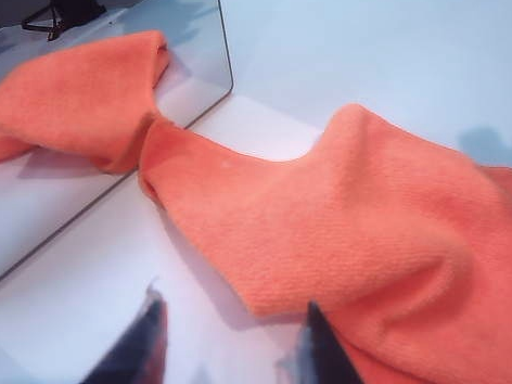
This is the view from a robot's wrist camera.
### In which direction and by how much should the end effector translate sideways to align with the orange cloth at column 425, row 256?
right by 77 mm

### Approach-axis distance from fingertips to the orange cloth at column 425, row 256, please.
111 mm

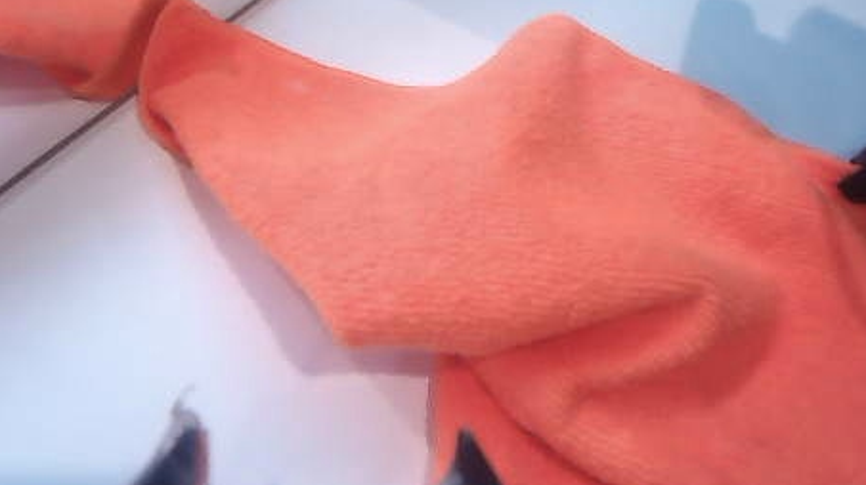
### In which direction and by how much should the end effector translate sideways to align with the orange cloth at column 692, row 373?
right by 84 mm

### Approach-axis distance from fingertips to the orange cloth at column 692, row 373, please.
107 mm

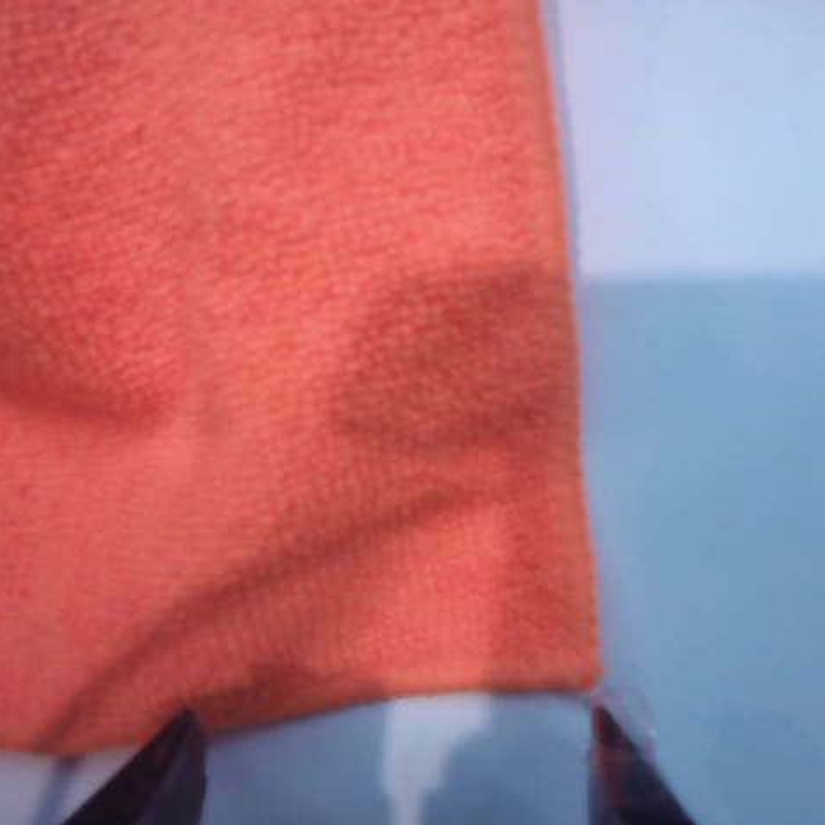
### In which direction and by how much should the end effector translate sideways to align with the cloth at column 246, row 469?
left by 24 mm

### Approach-axis distance from fingertips to the cloth at column 246, row 469, please.
29 mm

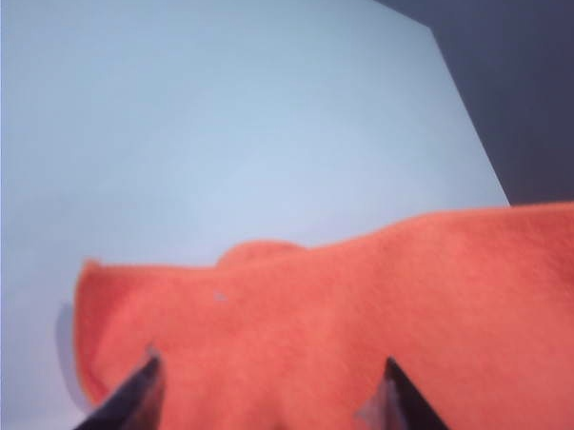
### In which direction and by how much should the end effector translate sideways to align with the orange cloth at column 242, row 344?
left by 19 mm

### Approach-axis distance from fingertips to the orange cloth at column 242, row 344, please.
58 mm

